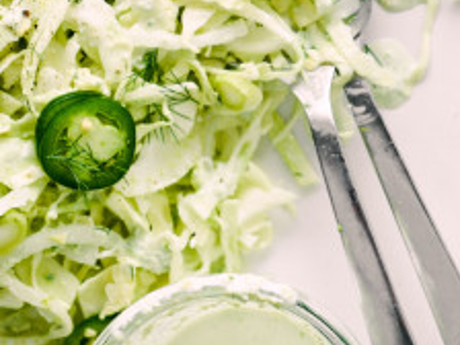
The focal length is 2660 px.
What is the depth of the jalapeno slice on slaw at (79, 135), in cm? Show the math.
Opposite edges: (34, 141), (135, 141)
Actual size ≈ 3.3 cm
Size in the image = 135 - 34 = 101 px
Distance = focal length × actual size / size in the image = 2660 × 3.3 / 101 = 86.9 cm
